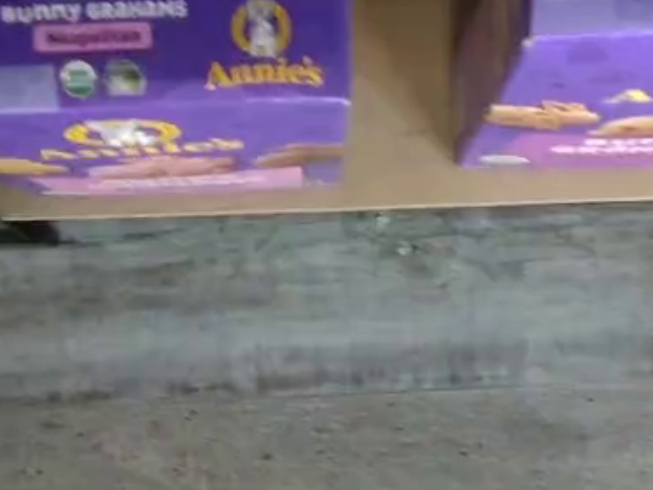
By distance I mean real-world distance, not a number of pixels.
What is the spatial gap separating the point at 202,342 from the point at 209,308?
0.018 m

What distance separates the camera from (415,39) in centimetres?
49.3

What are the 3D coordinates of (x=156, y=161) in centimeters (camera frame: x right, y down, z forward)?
(-5.9, -2.9, 36.6)

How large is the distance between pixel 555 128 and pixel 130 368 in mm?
267

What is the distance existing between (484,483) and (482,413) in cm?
3.6

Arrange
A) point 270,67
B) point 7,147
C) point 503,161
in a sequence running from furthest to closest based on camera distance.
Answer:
point 503,161, point 7,147, point 270,67

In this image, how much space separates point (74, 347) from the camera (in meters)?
0.553

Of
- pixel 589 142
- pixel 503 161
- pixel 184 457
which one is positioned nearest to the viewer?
pixel 589 142

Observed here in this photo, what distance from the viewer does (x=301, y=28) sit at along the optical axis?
0.947ft

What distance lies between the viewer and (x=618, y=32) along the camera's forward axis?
0.289m

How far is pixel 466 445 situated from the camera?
21.26 inches

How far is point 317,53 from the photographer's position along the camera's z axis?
28.8 centimetres

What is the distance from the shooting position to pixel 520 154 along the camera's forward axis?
0.448 meters

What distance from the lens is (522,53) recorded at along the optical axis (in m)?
0.302

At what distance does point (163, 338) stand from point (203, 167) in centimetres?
19.1

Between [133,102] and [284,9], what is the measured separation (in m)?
0.048

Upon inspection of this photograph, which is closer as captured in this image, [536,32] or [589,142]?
[536,32]

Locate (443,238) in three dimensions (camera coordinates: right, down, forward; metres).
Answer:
(0.062, -0.003, 0.554)

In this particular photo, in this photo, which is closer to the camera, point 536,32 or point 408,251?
point 536,32

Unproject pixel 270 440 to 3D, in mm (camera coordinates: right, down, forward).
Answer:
(-29, 101, 543)

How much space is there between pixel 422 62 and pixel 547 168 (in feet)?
0.248

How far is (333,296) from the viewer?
1.811 ft
